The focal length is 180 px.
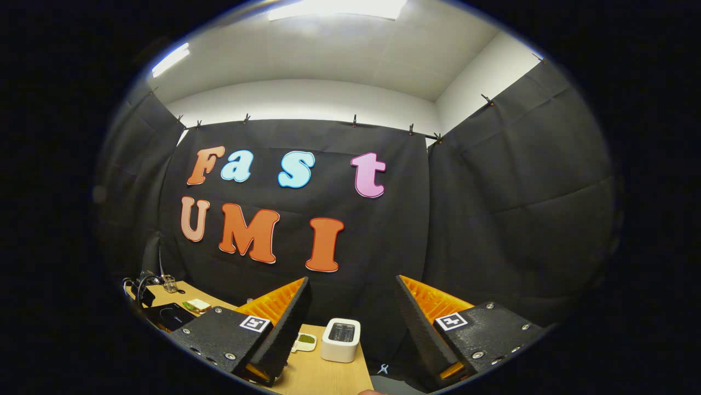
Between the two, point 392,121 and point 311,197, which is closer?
point 311,197

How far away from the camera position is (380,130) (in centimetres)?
97.5

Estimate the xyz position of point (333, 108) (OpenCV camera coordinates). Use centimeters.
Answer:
(-19.0, -112.0, 162.0)

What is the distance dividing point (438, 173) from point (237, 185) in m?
1.134

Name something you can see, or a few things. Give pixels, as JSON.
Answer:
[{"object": "white toaster", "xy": [340, 339]}]

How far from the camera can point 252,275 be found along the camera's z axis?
709mm

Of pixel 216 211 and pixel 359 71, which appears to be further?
pixel 359 71

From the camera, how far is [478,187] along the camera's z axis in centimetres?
60.3

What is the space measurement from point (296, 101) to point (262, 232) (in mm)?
1675

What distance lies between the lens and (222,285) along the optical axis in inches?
26.36

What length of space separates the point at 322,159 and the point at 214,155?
733 millimetres

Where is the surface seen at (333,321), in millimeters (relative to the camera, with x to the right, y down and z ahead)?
(-70, 533, 539)

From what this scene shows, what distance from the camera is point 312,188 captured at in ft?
2.739

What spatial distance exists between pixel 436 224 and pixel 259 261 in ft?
3.060

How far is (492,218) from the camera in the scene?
0.498 metres

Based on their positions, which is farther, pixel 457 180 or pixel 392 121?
pixel 392 121

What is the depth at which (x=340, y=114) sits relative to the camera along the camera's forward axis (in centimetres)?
161.0

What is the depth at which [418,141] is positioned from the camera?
0.976 metres
